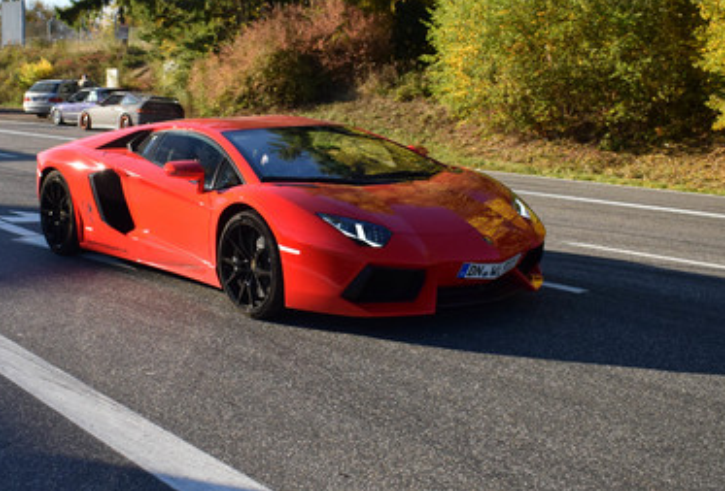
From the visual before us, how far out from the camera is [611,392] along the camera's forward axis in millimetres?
4048

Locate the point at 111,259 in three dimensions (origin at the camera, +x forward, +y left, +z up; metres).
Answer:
(6.92, 2.14, -0.12)

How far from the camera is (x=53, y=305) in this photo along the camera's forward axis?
5370mm

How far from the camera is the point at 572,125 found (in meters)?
19.7

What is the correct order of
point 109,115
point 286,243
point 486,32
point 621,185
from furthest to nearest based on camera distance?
point 109,115 > point 486,32 > point 621,185 > point 286,243

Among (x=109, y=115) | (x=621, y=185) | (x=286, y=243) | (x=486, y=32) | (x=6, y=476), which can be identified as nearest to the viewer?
(x=6, y=476)

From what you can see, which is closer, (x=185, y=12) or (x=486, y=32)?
(x=486, y=32)

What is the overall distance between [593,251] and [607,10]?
12.0 metres

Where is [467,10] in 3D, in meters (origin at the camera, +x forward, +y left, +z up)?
(20.06, -2.55, 5.74)

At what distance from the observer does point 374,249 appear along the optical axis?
182 inches

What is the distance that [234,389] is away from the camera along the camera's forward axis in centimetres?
396

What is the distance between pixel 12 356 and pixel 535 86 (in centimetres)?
1619

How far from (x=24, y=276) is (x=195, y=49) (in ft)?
92.6

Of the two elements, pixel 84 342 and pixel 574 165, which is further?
pixel 574 165

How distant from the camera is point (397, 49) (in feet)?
99.1

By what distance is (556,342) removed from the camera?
4796mm

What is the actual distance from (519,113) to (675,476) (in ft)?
55.4

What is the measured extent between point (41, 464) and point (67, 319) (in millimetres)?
2097

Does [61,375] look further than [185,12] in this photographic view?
No

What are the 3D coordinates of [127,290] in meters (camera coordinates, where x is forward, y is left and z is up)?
(5.87, 1.70, -0.32)

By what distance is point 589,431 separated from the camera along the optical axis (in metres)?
3.58

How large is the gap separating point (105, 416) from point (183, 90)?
100.0 ft

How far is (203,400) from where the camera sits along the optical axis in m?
3.80
